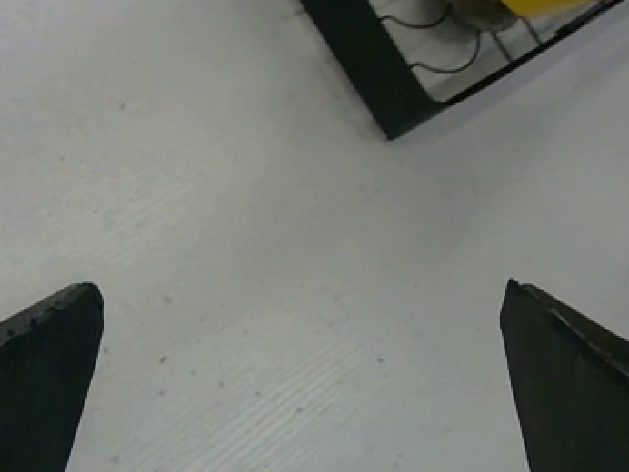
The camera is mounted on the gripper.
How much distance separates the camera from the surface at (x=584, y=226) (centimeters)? I'd estimate 50.2cm.
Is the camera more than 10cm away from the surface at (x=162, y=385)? yes
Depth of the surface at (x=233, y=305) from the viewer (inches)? 14.8in from the camera.
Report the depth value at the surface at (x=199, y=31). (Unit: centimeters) About 40.8cm.
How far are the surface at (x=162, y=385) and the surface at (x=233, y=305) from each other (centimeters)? They're about 5.5cm apart.
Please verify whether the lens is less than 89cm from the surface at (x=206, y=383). yes
